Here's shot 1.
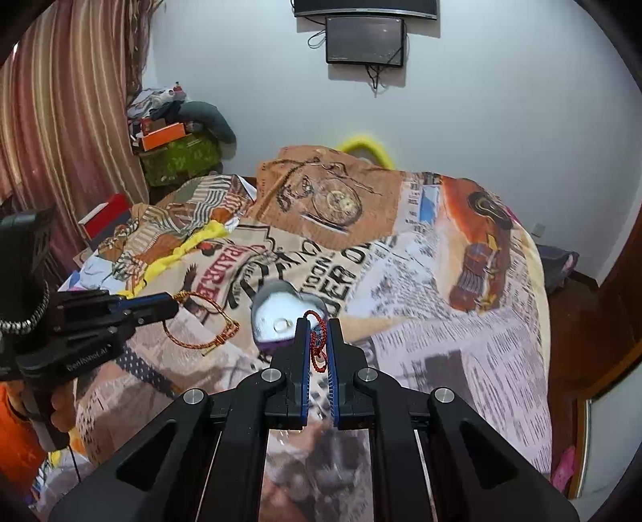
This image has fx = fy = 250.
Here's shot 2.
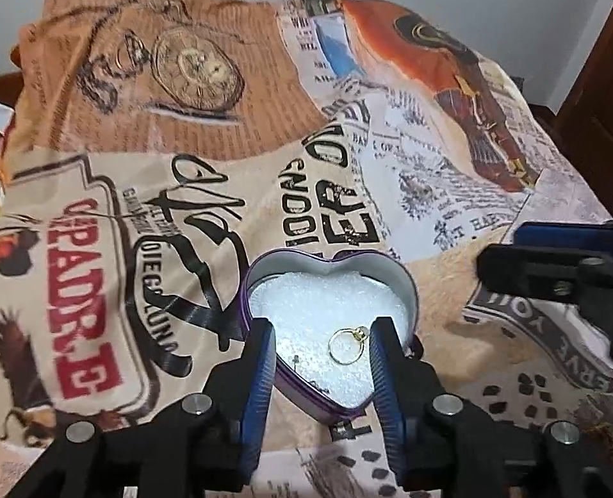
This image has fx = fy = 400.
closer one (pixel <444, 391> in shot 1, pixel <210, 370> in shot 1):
Pixel <444, 391> in shot 1
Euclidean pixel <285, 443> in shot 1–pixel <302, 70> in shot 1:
60.5 inches
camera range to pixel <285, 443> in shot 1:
7.0 inches
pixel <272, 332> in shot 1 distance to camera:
11.7 inches
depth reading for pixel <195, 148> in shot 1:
54.2 inches
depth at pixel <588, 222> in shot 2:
12.9 inches
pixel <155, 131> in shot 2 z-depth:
14.9 inches
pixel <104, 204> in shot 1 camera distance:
34.3 inches
